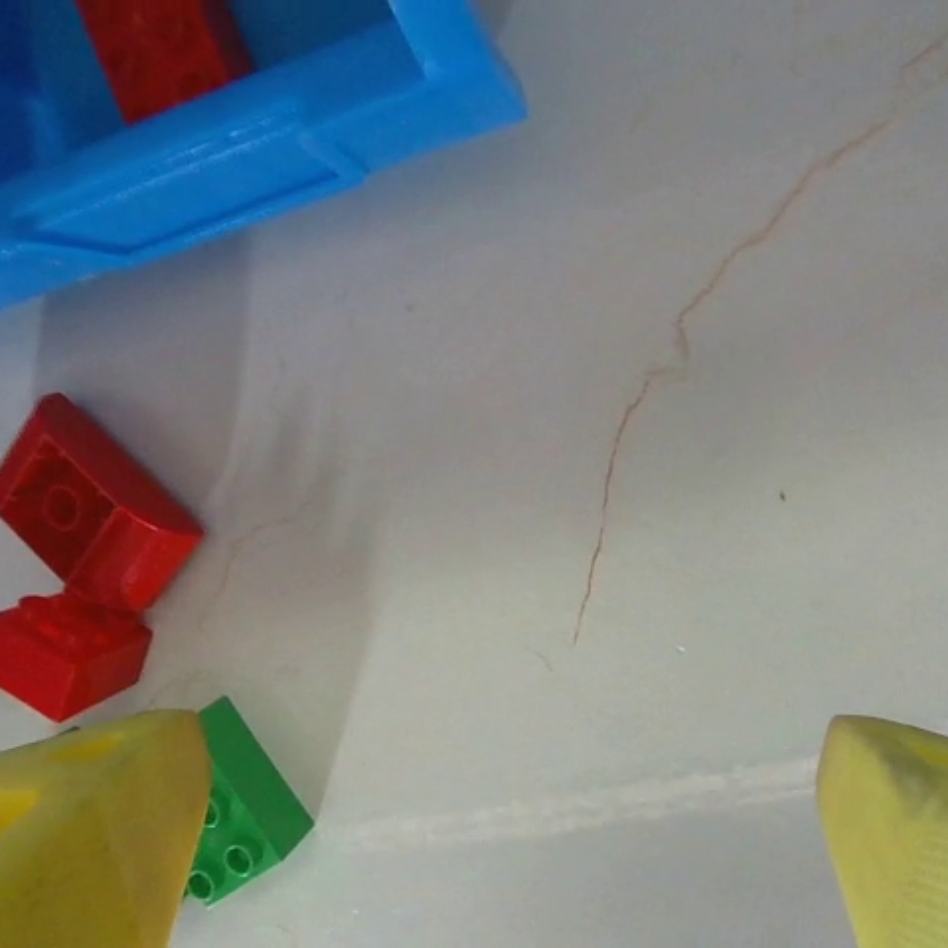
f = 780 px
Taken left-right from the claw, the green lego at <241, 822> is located 3.0 inches to the left.
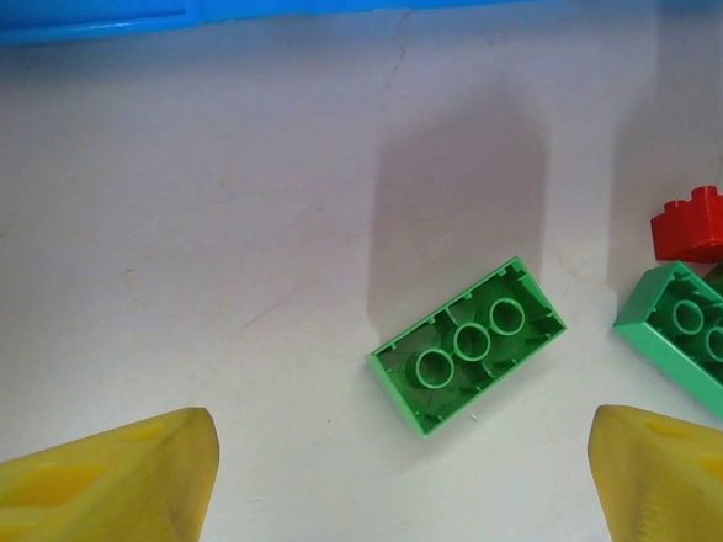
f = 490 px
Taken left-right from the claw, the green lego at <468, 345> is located 0.9 inches to the right.
